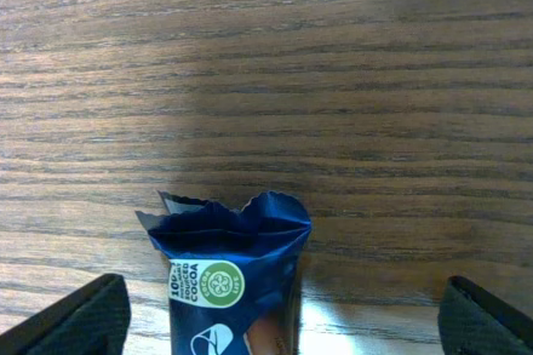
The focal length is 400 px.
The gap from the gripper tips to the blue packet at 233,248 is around 1.7 centimeters.
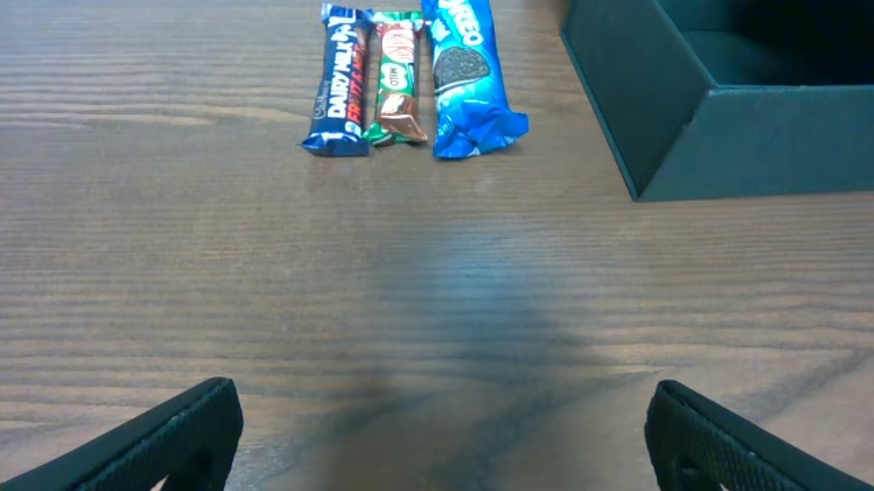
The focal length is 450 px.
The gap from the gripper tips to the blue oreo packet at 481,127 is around 19.2 centimeters.
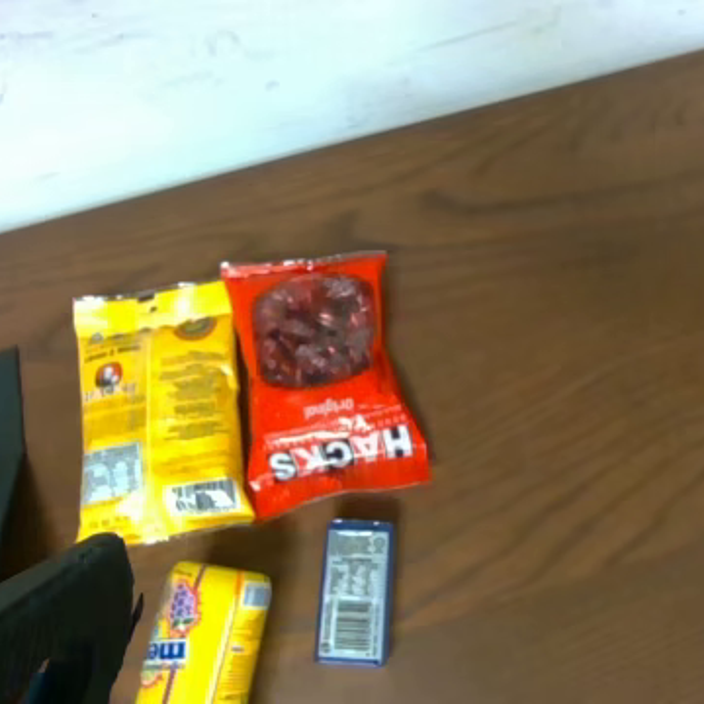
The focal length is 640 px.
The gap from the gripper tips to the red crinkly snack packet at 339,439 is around 29.8 centimeters.
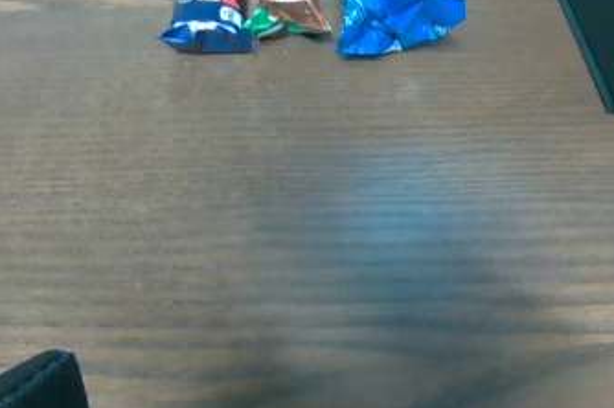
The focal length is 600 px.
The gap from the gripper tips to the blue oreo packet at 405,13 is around 19.2 centimeters.
